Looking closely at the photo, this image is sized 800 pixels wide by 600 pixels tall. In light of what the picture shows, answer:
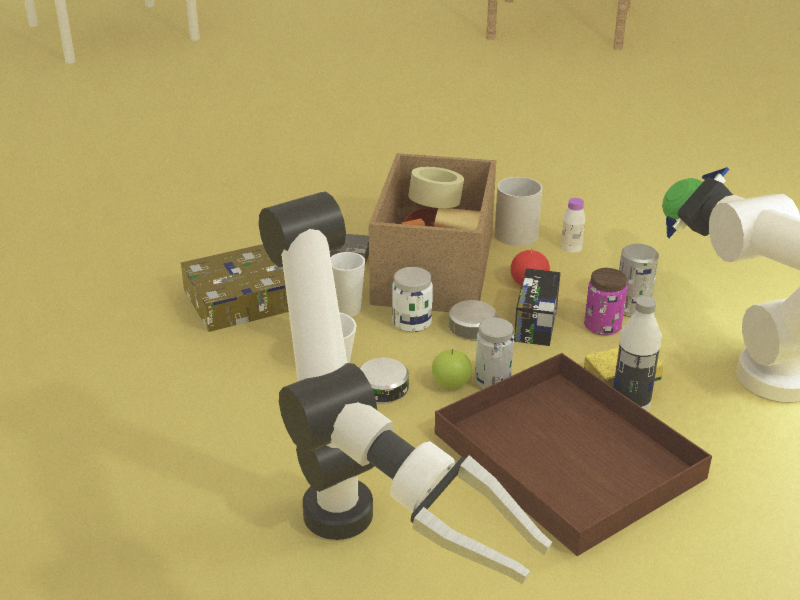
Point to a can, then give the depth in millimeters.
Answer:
[469, 318], 1860 millimeters

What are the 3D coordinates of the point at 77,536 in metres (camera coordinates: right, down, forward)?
(-0.446, 0.327, 1.464)

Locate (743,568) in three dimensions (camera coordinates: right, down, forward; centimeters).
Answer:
(46.0, 36.0, 141.8)

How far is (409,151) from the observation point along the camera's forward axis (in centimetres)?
252.5

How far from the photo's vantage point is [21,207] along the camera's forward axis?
2280 mm

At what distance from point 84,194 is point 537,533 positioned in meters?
1.58

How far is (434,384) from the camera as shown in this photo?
1.76m

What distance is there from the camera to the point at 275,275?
6.335 ft

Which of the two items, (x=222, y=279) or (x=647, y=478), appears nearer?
(x=647, y=478)

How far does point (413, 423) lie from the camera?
1.67 metres

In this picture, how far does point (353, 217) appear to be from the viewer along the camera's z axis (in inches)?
88.41

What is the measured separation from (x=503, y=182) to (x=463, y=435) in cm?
73.1

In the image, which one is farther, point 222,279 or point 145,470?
point 222,279

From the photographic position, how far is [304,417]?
43.82 inches

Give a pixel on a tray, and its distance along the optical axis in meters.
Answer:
(572, 450), 1.613 meters

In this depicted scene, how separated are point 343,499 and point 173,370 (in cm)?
48.4

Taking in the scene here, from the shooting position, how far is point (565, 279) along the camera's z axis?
2037mm

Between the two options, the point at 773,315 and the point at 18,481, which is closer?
the point at 18,481

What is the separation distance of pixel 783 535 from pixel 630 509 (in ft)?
0.71
